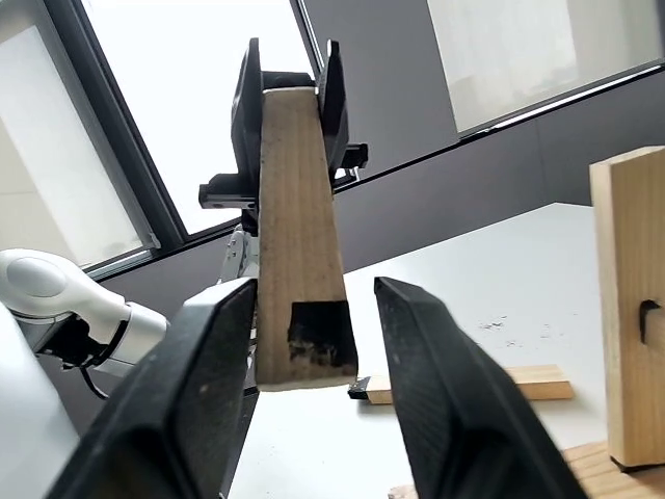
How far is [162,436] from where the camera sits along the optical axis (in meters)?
0.057

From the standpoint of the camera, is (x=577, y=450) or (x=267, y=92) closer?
(x=267, y=92)

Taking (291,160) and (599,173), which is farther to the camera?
(599,173)

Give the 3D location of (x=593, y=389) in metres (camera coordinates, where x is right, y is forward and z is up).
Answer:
(0.266, 0.311, -0.120)

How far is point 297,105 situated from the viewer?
0.177 metres

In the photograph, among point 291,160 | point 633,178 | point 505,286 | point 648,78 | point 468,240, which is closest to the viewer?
point 291,160

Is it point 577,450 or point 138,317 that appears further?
point 138,317

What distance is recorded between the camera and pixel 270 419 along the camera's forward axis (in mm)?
451

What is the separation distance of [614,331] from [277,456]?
354mm

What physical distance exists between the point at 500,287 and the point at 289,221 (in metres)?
0.536

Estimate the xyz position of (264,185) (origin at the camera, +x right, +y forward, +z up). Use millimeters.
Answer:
(-27, 142, 37)

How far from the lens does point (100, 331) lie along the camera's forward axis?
1.111 ft

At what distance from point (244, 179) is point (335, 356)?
4.79 inches

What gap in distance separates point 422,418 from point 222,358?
1.95 inches

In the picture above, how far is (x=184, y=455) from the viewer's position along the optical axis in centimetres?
6.3

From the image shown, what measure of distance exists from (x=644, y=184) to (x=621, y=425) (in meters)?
0.159

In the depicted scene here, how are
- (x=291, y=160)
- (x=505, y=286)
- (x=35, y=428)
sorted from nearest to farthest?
(x=291, y=160)
(x=35, y=428)
(x=505, y=286)

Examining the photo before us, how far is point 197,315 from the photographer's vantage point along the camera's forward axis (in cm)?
7.9

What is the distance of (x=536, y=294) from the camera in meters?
0.494

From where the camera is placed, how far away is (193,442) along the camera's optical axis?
6.6cm

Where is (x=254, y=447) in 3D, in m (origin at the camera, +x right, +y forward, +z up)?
(-0.092, 0.411, -0.234)

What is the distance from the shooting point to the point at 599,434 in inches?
10.63

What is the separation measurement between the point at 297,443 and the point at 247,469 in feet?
0.213
